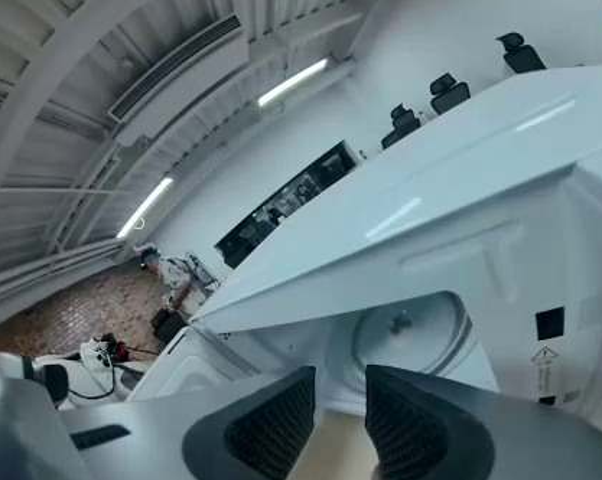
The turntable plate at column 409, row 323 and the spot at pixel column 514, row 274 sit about 28.1 cm from each other.
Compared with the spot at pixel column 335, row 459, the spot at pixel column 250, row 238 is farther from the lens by 419.3 cm.
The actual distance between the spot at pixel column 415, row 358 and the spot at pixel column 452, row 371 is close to 5.9 cm.
